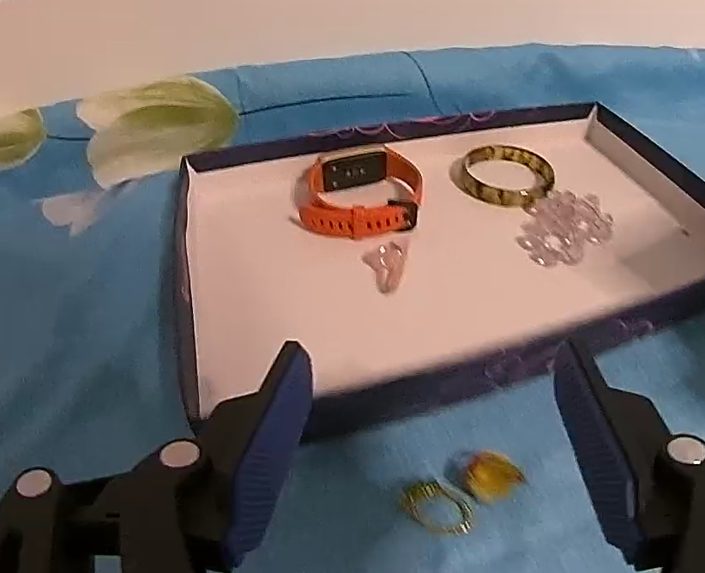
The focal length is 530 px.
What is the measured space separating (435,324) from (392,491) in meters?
0.084

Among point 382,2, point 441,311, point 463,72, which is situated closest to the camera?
point 441,311

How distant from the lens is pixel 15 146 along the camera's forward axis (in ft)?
1.115

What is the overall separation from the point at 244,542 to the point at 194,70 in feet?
1.192

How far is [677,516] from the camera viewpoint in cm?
6.2

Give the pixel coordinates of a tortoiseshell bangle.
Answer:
(506,175)

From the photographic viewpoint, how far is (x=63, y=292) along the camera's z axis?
0.843 feet

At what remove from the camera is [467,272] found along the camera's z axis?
0.262 metres

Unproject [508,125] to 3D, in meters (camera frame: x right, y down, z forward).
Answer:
(0.107, -0.111, 0.341)

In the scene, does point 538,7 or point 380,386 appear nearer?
point 380,386

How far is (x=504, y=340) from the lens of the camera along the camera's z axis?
22.9 centimetres

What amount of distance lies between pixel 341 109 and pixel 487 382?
0.255m

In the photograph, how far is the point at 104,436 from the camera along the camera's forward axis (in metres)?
0.196

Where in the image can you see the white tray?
[273, 332]

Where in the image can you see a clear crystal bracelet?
(564,228)

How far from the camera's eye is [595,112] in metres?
0.348

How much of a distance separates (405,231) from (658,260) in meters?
0.145

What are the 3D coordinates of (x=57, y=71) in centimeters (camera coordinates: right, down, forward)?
(-23.4, -15.2, 33.5)

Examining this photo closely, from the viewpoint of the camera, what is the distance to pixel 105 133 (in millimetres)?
353

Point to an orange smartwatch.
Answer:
(363, 196)

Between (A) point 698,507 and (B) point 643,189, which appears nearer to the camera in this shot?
(A) point 698,507

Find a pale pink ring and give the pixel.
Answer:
(388, 262)
